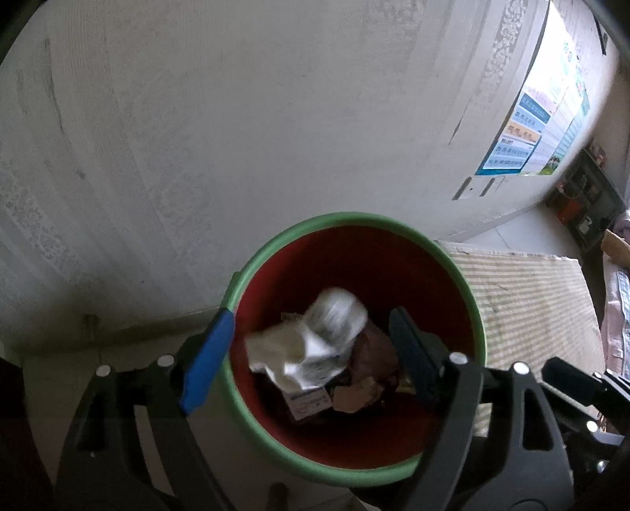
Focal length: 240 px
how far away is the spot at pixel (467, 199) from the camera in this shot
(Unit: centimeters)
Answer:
63.9 centimeters
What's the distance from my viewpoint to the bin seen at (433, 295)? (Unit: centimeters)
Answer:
24.5 centimeters
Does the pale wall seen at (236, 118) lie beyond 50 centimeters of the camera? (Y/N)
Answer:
N
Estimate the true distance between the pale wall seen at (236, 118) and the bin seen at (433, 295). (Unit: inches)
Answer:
11.7 inches
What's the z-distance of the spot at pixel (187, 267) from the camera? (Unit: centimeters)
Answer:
40.8 centimeters
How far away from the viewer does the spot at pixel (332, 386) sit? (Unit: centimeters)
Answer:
28.2 centimeters
